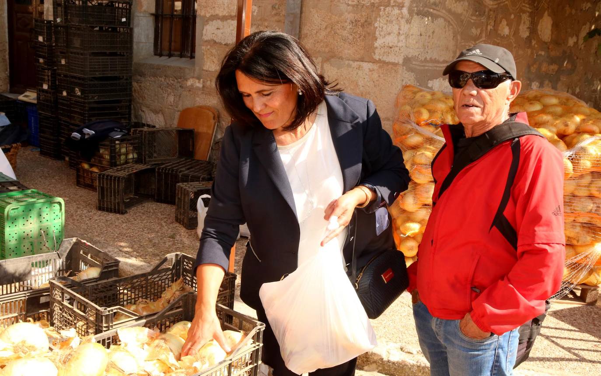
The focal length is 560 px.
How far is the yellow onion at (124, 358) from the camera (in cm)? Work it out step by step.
Edges: (109, 348), (139, 369)
True size ≈ 12.5 cm
Apparent size = sqrt((139 - 109)^2 + (369 - 348)^2) = 37 px
Distance = focal length * true size / apparent size = 560 * 12.5 / 37 = 189.2 cm
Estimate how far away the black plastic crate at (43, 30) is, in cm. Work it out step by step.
Edges: (43, 19), (43, 43)
True size ≈ 35.2 cm
Apparent size = 43 - 19 = 24 px
Distance = focal length * true size / apparent size = 560 * 35.2 / 24 = 821.3 cm
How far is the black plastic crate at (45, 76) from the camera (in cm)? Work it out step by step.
Edges: (45, 66), (45, 89)
True size ≈ 33.3 cm
Apparent size = 89 - 66 = 23 px
Distance = focal length * true size / apparent size = 560 * 33.3 / 23 = 810.8 cm
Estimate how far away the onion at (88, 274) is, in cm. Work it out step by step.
Edges: (71, 278), (100, 273)
True size ≈ 16.4 cm
Apparent size = sqrt((100 - 71)^2 + (278 - 273)^2) = 29 px
Distance = focal length * true size / apparent size = 560 * 16.4 / 29 = 316.7 cm
